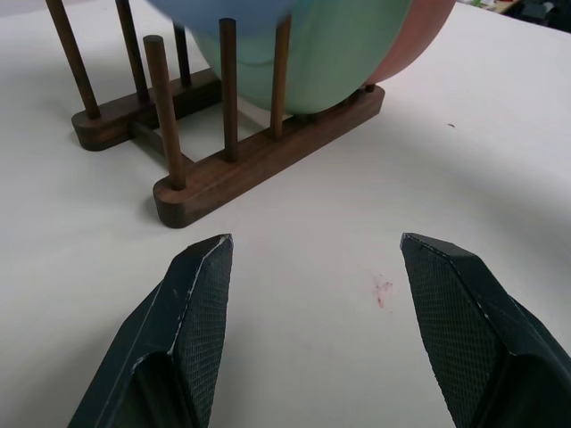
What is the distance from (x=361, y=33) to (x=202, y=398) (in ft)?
0.607

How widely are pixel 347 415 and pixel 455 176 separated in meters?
0.190

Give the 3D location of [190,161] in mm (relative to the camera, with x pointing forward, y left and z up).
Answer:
(219, 60, 34)

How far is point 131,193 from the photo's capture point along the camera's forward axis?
21.2 cm

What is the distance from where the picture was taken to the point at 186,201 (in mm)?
191

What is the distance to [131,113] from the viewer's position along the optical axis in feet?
0.803

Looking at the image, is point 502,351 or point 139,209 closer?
point 502,351

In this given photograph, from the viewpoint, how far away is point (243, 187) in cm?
22.0

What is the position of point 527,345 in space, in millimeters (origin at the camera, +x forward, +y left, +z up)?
(59, -41, -22)

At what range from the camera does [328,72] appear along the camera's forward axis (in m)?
0.204

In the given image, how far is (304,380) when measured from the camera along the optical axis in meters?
0.139

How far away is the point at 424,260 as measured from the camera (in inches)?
3.53

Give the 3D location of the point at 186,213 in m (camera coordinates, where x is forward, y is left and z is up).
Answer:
(0.194, 0.055, 0.001)

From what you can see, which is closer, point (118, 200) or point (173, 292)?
point (173, 292)

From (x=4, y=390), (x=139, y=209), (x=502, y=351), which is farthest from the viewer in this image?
(x=139, y=209)

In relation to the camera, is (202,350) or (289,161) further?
(289,161)

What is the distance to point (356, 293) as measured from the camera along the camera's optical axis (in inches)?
6.82

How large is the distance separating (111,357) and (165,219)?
5.55 inches

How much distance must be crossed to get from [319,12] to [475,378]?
176mm

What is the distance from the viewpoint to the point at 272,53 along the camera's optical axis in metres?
0.204

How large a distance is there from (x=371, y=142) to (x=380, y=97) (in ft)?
0.151

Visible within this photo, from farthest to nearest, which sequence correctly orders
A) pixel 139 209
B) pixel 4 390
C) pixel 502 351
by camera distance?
pixel 139 209 → pixel 4 390 → pixel 502 351

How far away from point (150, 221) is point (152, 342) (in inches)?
5.86
